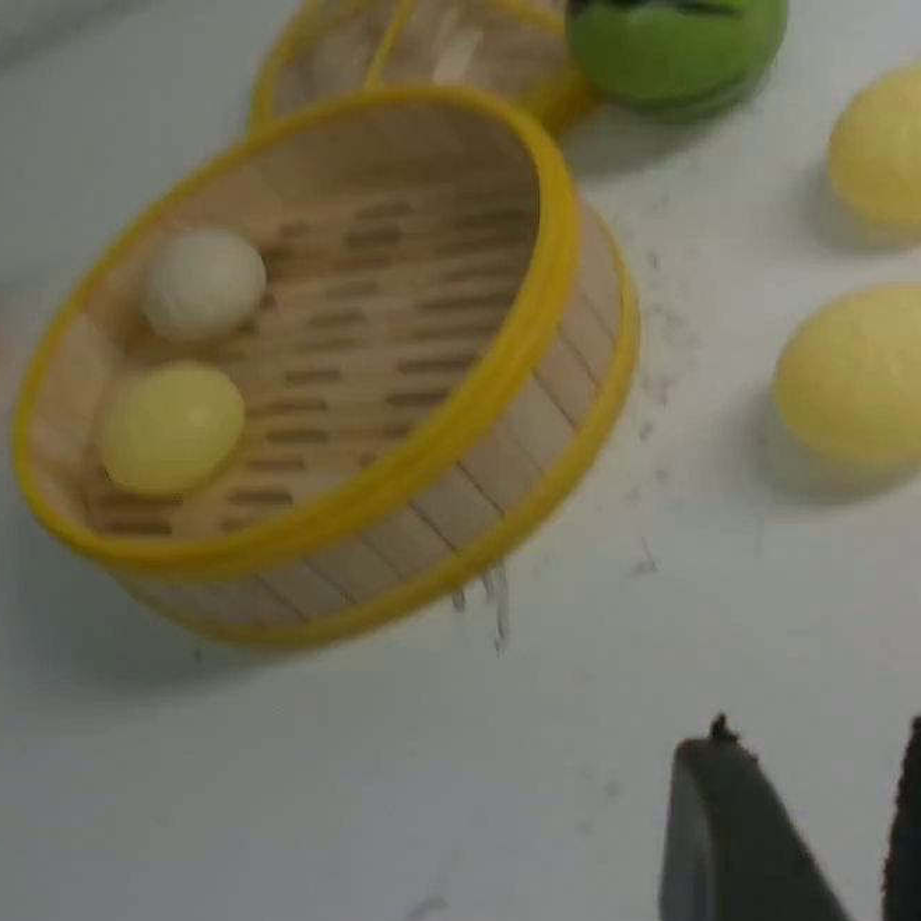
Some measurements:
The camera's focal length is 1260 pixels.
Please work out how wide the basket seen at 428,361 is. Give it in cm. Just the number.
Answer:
19.1
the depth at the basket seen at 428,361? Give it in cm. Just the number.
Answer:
42.4
